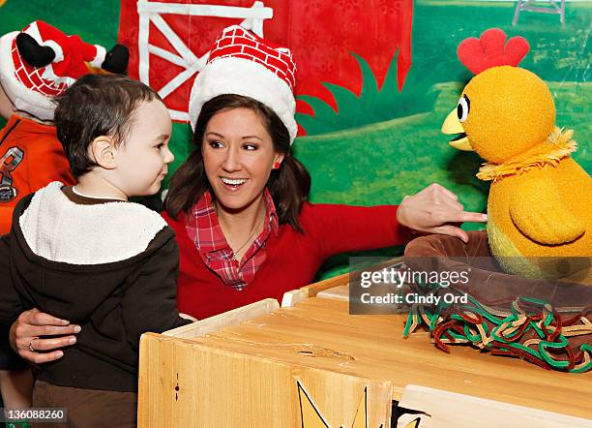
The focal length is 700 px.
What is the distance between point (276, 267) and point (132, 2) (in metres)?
0.74

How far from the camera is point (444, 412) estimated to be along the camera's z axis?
27.1 inches

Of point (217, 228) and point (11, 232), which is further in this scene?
point (217, 228)

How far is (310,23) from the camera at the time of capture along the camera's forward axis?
147 cm

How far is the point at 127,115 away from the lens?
105cm

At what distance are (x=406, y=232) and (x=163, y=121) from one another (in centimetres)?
52

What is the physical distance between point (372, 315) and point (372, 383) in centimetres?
33

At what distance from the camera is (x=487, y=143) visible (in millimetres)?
942

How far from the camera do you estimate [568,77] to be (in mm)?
1247

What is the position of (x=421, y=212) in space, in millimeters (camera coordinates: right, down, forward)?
(213, -2, 1198)

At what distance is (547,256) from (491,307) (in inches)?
5.1

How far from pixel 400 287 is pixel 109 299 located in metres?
0.42

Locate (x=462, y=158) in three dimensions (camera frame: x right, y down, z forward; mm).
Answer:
(323, -108, 1365)

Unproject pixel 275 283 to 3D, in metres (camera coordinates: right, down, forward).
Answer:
(-0.04, 0.14, 1.40)

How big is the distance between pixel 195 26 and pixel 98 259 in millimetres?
793

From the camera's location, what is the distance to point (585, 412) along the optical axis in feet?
2.20

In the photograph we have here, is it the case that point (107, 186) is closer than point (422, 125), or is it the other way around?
point (107, 186)

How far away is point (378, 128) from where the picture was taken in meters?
1.45

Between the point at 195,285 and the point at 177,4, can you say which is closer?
the point at 195,285

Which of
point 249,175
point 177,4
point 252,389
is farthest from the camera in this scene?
point 177,4

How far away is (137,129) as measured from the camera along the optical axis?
1059mm

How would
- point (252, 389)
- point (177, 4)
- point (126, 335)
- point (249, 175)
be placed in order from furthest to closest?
point (177, 4)
point (249, 175)
point (126, 335)
point (252, 389)

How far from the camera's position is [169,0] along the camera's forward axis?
1.62 metres
